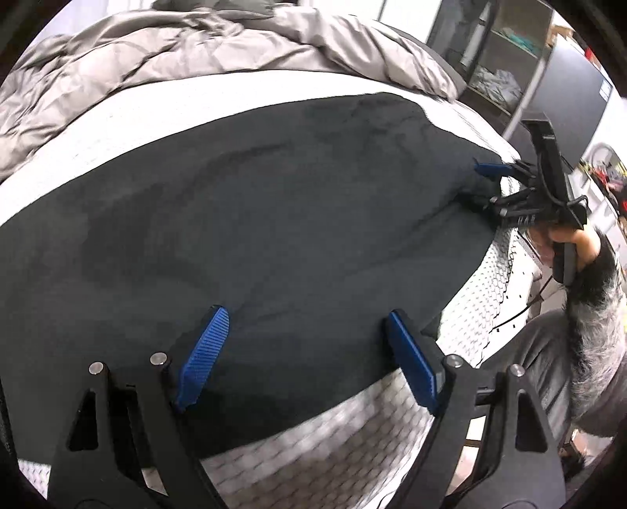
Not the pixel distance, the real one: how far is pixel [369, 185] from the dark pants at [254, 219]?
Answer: ~10.6 cm
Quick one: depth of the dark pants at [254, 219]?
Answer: ~16.0 cm
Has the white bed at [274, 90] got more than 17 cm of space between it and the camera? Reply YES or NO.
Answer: YES
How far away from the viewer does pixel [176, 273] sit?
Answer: ~12.7 cm
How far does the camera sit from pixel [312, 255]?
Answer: ~15.2 cm
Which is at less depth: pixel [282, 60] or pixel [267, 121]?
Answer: pixel [267, 121]
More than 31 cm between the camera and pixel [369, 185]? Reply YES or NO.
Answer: NO
